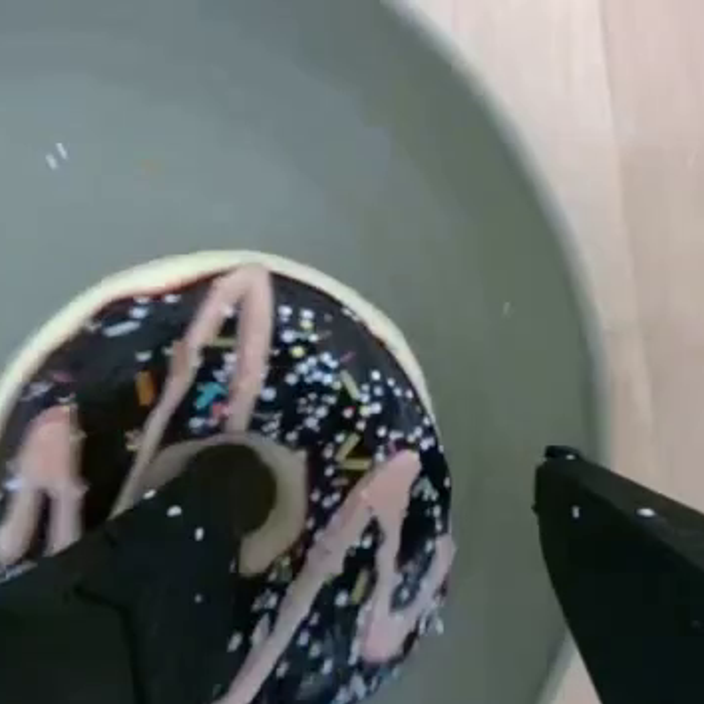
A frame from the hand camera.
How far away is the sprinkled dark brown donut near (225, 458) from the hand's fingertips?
28 mm

